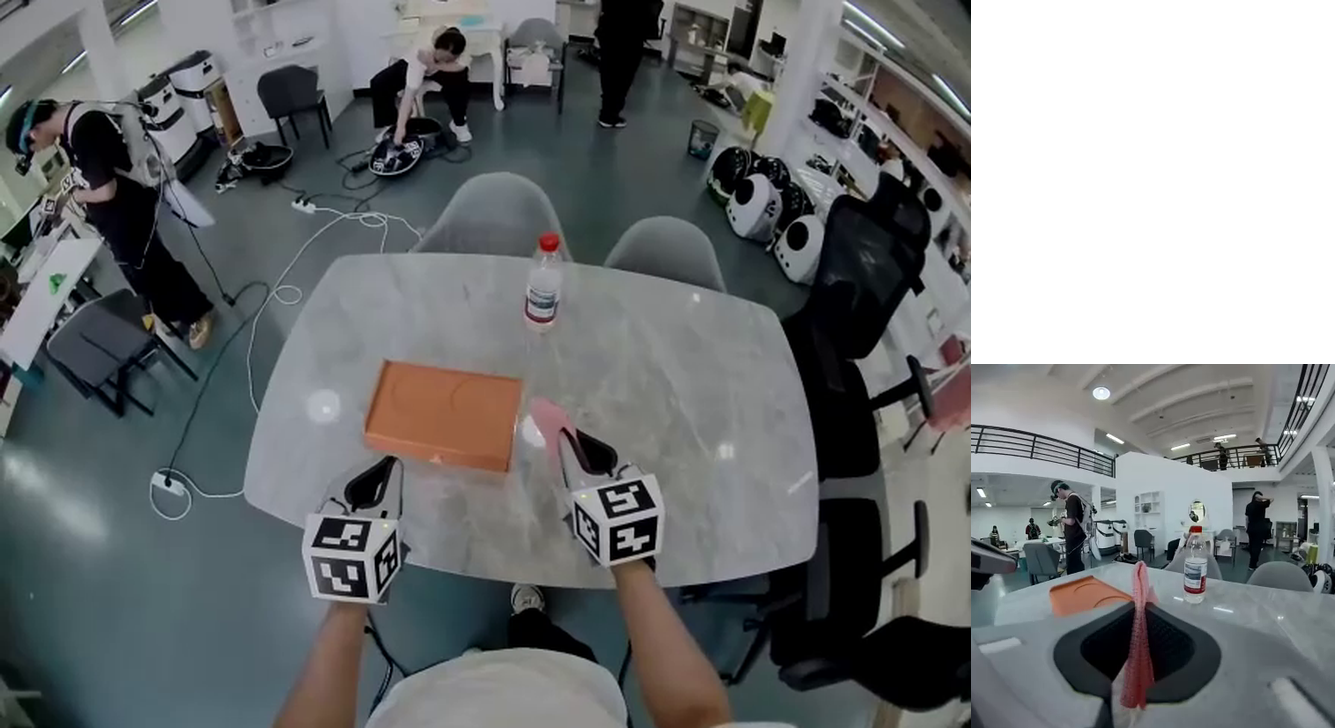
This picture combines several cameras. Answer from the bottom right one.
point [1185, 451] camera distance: 22.3 ft
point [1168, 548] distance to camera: 9.5 ft
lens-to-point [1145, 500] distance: 13.1 ft
